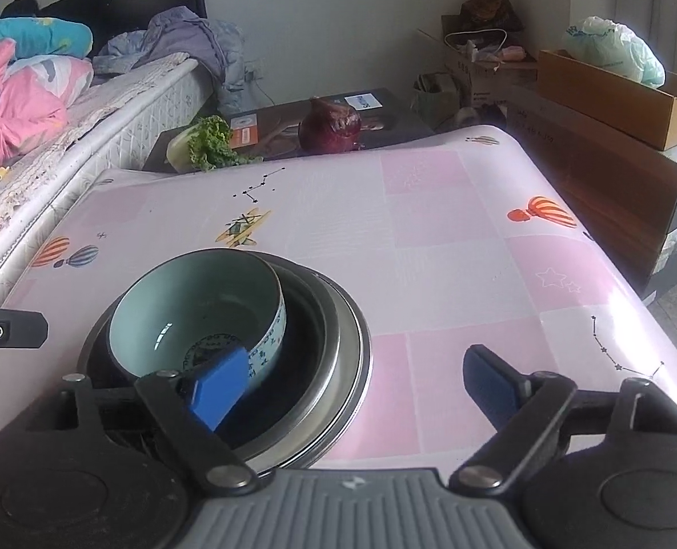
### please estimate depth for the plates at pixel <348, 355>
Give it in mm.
Roughly 239 mm

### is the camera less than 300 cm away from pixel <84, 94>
Yes

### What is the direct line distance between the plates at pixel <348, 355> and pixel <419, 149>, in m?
Roughly 0.378 m

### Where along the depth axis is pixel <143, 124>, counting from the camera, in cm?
Roughly 101.8 cm

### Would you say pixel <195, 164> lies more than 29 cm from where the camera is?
Yes

